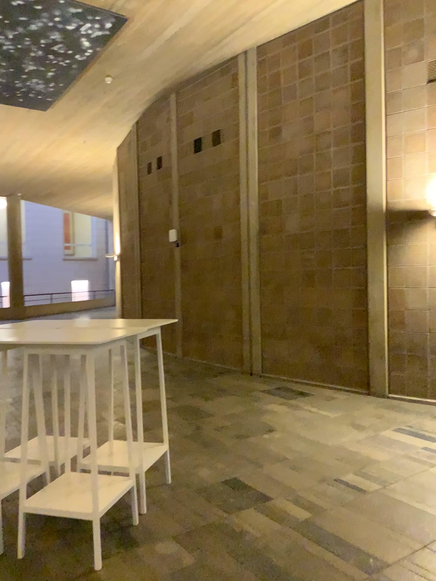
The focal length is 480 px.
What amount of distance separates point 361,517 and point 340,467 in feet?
2.46

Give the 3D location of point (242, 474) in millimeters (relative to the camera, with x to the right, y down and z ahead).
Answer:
(192, 1407, 3570)

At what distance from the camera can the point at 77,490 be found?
271 centimetres

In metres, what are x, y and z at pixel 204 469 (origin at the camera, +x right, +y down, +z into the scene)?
(-0.10, 1.41, 3.67)

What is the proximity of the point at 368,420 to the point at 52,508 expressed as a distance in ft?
10.5

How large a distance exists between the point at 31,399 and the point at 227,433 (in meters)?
1.89

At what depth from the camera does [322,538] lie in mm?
2709

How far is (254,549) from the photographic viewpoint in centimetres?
262

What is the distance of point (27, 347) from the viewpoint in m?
2.78

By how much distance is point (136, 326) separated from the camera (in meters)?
3.04

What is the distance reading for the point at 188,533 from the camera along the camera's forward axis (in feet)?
9.14

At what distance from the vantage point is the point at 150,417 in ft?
15.5

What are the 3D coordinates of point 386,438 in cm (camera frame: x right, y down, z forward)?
(149, 136, 427)

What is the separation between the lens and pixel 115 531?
2830 millimetres

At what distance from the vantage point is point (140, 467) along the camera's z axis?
306 centimetres
